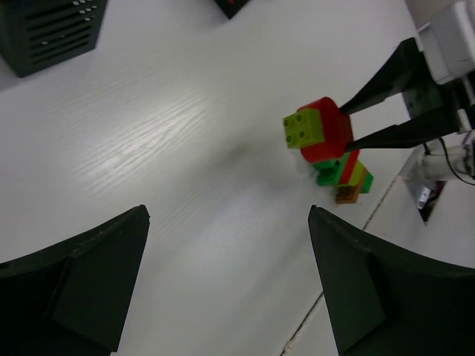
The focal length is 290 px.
- If the black bin near x=43, y=33 swapped spots with whatever lies at the centre of the frame, would the centre item head right or left?
= left
- With x increasing rightward, is the step dx from the image centre to the black bin near x=43, y=33 positive?
= no
